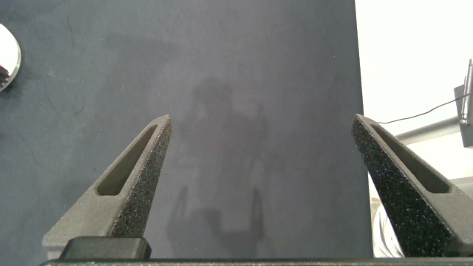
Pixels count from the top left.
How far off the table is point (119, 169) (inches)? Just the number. 10.0
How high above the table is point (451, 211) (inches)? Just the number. 11.4
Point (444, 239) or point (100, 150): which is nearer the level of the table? point (100, 150)
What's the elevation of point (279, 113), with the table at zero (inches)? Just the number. 0.0
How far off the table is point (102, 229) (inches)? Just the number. 10.7
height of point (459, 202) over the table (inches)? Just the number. 11.3
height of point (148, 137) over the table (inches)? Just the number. 9.5
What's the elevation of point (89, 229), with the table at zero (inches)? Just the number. 10.7
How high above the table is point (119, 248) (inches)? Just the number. 10.9
